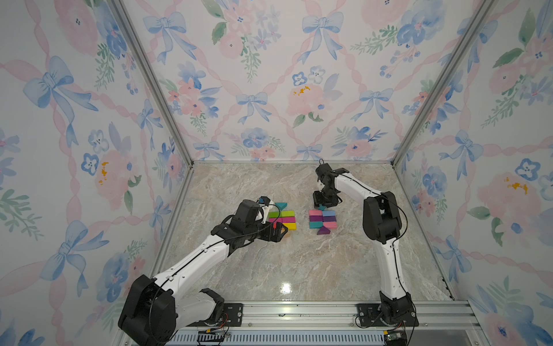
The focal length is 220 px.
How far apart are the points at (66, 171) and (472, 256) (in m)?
1.27
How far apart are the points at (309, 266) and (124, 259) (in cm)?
67.4
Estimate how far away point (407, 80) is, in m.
0.91
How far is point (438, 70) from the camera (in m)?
0.87
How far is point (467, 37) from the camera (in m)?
0.76
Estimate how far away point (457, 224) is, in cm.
83.4
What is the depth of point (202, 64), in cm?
86.5
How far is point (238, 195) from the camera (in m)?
1.09
